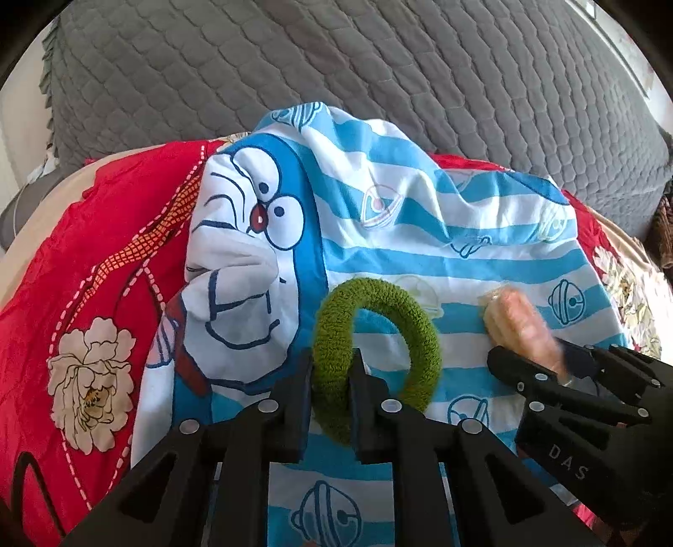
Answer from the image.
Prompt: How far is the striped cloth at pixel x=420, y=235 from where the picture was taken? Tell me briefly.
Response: The striped cloth at pixel x=420, y=235 has a depth from the camera of 7.0 inches.

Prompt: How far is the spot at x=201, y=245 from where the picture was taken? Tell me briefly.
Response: The spot at x=201, y=245 has a depth from the camera of 4.0 inches.

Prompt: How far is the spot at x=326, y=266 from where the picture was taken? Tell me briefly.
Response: The spot at x=326, y=266 has a depth from the camera of 7.0 inches.

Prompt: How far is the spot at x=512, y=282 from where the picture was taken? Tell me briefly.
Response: The spot at x=512, y=282 has a depth from the camera of 7.0 inches.

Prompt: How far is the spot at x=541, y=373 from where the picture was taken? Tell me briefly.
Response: The spot at x=541, y=373 has a depth from the camera of 3.7 inches.

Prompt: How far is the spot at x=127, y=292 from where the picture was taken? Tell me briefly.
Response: The spot at x=127, y=292 has a depth from the camera of 5.4 inches.

